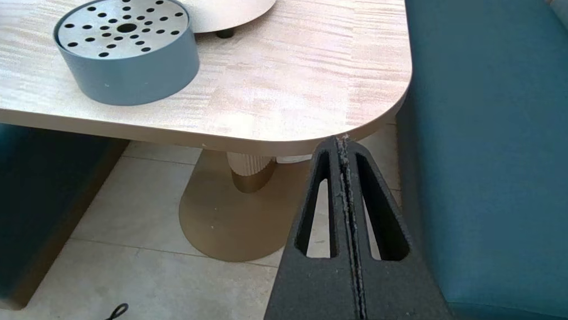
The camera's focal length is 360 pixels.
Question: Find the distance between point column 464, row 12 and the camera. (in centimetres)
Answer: Somewhere near 105.9 cm.

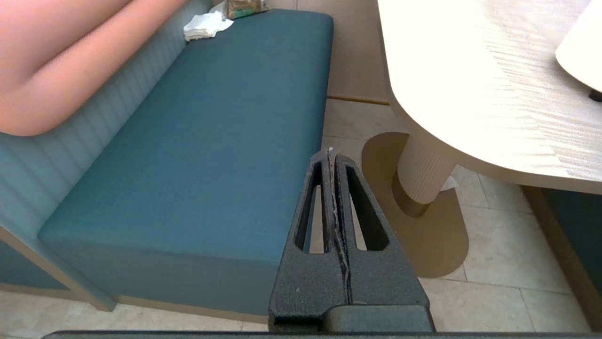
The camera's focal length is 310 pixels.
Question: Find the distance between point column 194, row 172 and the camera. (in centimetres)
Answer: Somewhere near 66.1 cm.

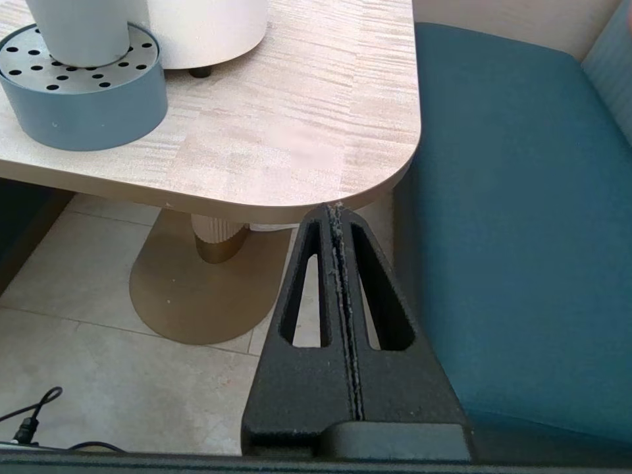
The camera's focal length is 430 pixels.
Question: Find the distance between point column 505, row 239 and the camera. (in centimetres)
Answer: Somewhere near 72.4 cm.

